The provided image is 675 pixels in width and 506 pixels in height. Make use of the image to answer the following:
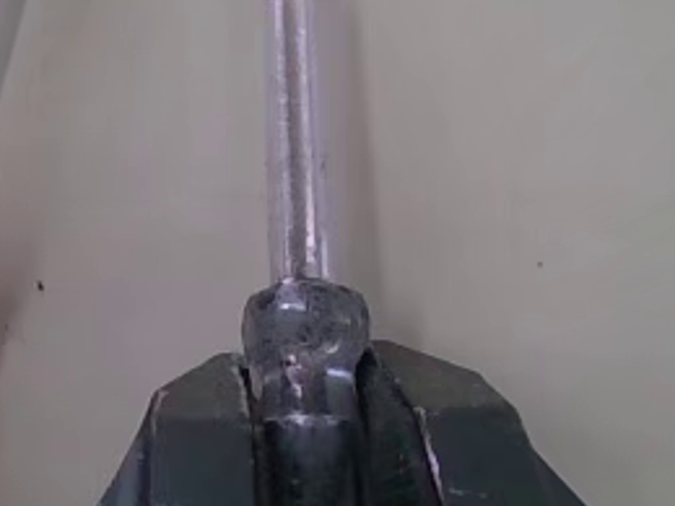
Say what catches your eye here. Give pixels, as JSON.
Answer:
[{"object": "clear screwdriver", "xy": [302, 323]}]

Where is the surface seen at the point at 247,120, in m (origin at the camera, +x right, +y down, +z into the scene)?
(-0.011, -0.015, 0.117)

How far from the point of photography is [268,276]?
10.9 centimetres

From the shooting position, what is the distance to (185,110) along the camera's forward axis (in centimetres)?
11.7

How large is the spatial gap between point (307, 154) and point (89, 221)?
25mm

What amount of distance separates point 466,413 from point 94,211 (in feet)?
0.165

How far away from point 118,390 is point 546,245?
4.9 centimetres

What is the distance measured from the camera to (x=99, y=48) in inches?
4.69

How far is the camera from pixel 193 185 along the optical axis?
0.371 feet

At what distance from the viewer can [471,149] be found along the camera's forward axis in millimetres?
119

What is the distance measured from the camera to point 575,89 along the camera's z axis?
12.4cm

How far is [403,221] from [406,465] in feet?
0.136

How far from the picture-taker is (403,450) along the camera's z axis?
79mm

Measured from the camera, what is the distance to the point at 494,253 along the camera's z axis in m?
0.114

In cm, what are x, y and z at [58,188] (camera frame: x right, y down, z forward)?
(-3.1, -0.7, 11.1)
